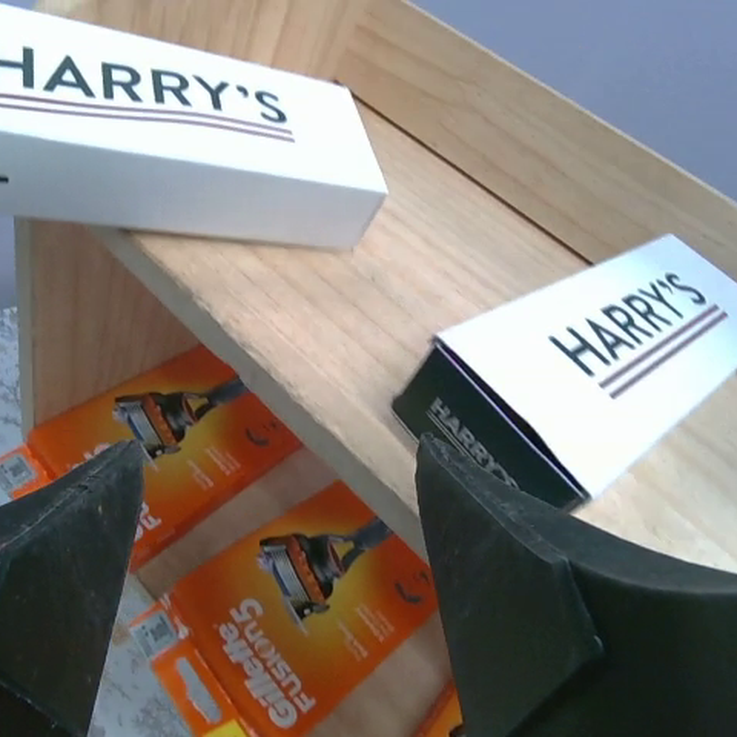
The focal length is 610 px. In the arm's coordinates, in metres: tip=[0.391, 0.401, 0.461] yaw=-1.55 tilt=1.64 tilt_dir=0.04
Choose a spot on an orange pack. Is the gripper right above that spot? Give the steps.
Orange pack: at (275, 628)
Going straight down, the gripper lands at: (263, 485)
Error right in the picture ≈ 0.056 m
Error up in the picture ≈ 0.039 m (measured in the arm's xy plane; from this camera angle, the point appears below the landing spot)
Picture right, in the arm's axes = (cos(yaw), sin(yaw)) = (cos(-1.55), sin(-1.55)) = (0.021, -1.000)
Picture up, in the arm's axes = (-sin(yaw), cos(yaw)) = (1.000, 0.021)
Move = error right × picture right + error up × picture up = 0.056 × (0.021, -1.000) + 0.039 × (1.000, 0.021) = (0.040, -0.055) m
Target = tip + move = (0.391, 0.401) + (0.040, -0.055) = (0.431, 0.346) m
Length of the move = √(0.040² + (-0.055)²) = 0.068 m
Lined up (within 0.02 m)? 0.068 ≥ 0.02, so no
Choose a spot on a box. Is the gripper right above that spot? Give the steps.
Box: at (555, 387)
Going straight down, the gripper lands at: (263, 485)
Error right in the picture ≈ 0.071 m
Error up in the picture ≈ 0.022 m
Picture right, in the arm's axes = (cos(yaw), sin(yaw)) = (cos(-1.55), sin(-1.55)) = (0.021, -1.000)
Picture up, in the arm's axes = (-sin(yaw), cos(yaw)) = (1.000, 0.021)
Move = error right × picture right + error up × picture up = 0.071 × (0.021, -1.000) + 0.022 × (1.000, 0.021) = (0.023, -0.071) m
Target = tip + move = (0.391, 0.401) + (0.023, -0.071) = (0.414, 0.330) m
Length of the move = √(0.023² + (-0.071)²) = 0.075 m
Lined up (within 0.02 m)? 0.075 ≥ 0.02, so no
